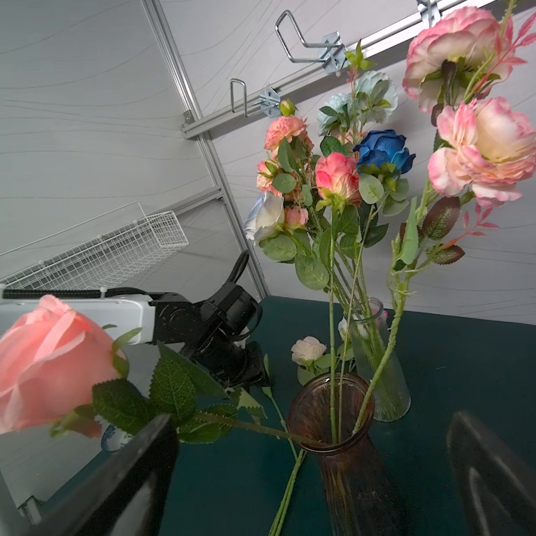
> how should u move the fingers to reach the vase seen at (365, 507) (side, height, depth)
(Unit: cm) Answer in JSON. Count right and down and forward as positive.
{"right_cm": 6.6, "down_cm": 30.6, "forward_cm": 13.2}
